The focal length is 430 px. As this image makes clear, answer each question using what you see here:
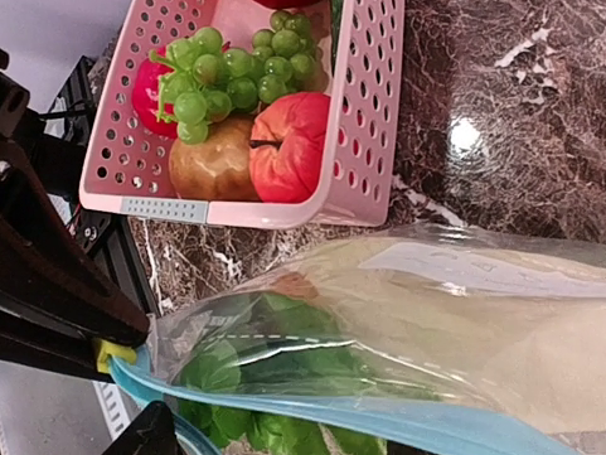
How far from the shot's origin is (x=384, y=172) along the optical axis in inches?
8.96

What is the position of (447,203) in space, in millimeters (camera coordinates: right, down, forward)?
(77, -12, 222)

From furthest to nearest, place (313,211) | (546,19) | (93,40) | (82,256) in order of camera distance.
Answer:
(93,40)
(546,19)
(313,211)
(82,256)

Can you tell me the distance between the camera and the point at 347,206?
0.192 m

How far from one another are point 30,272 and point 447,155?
0.675 ft

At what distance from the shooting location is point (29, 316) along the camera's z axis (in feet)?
0.303

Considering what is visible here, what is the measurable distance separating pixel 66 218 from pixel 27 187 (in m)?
0.378

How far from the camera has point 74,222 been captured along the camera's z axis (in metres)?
0.424

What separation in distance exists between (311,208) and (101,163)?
0.647 ft

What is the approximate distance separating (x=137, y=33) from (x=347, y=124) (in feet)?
0.736

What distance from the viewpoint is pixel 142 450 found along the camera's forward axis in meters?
0.072

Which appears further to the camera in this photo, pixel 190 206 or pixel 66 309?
pixel 190 206

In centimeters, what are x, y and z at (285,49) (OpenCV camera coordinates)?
(-1.1, -11.4, 26.2)

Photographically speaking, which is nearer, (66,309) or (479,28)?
(66,309)

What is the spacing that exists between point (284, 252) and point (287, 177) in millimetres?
83

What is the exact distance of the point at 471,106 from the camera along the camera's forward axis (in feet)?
0.726

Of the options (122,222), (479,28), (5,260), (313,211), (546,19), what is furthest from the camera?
(122,222)

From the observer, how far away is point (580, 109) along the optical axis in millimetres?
186

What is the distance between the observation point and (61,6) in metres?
0.457

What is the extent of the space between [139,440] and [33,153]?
393 mm

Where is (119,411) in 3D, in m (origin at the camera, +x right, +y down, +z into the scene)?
(-0.165, 0.169, 0.344)

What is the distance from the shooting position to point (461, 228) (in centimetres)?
21.6
